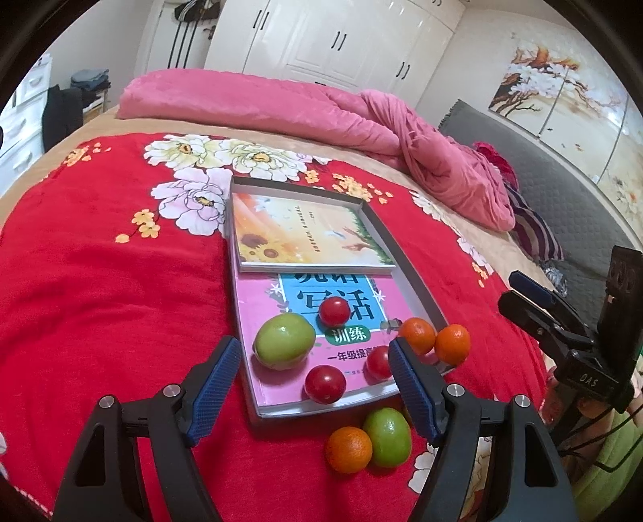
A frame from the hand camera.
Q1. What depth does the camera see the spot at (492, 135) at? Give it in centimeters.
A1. About 133.3 cm from the camera.

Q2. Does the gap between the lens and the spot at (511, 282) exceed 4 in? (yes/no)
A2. Yes.

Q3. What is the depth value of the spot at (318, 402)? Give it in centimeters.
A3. Estimated at 16.2 cm.

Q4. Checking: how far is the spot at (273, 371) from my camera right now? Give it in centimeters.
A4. About 18.1 cm from the camera.

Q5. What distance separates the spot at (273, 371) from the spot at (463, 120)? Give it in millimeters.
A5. About 2354 mm, straight-line.

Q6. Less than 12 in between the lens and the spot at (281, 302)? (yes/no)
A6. Yes.

